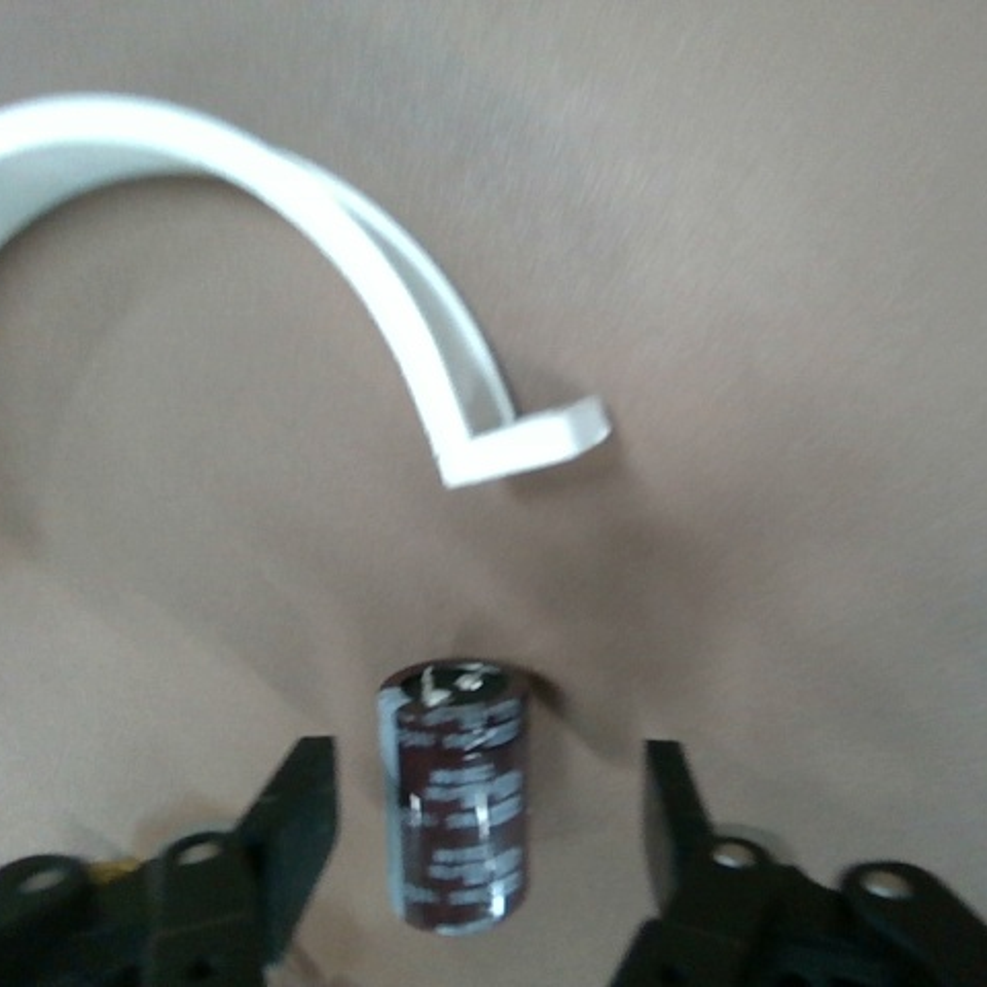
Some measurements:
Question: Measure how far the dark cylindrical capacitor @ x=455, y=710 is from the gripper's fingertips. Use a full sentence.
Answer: From the fingertips, the distance to the dark cylindrical capacitor @ x=455, y=710 comes to 2.6 centimeters.

